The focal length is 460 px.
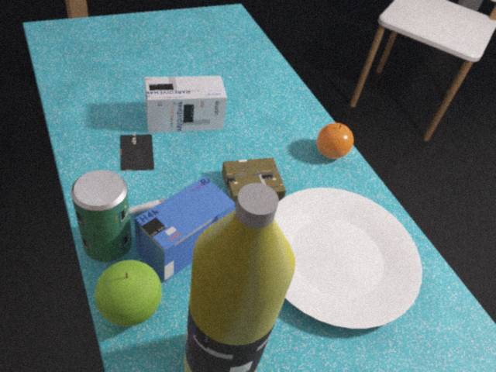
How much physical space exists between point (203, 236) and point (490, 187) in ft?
6.427

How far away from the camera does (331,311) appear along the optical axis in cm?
61.3

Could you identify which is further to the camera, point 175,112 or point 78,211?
point 175,112

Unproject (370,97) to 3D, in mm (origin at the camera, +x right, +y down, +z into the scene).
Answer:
(623, -450, 2337)

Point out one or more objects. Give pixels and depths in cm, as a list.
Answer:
- bottle (237, 285): 35.7 cm

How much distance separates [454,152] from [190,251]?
1.848 metres

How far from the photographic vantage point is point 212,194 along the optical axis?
635 millimetres

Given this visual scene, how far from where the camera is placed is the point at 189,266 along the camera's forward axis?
2.117 feet

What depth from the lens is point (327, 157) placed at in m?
0.832

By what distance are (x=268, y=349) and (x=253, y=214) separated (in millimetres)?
319

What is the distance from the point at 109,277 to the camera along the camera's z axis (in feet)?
1.781

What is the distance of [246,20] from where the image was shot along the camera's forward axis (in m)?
1.120

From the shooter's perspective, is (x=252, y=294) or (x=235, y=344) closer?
(x=252, y=294)

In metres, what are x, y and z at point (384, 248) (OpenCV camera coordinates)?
(0.208, 0.095, 0.705)

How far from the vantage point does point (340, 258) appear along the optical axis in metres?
0.684

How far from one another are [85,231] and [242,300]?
0.299 metres

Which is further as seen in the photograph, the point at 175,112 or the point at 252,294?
the point at 175,112

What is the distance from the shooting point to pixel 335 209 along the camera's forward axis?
0.740 metres
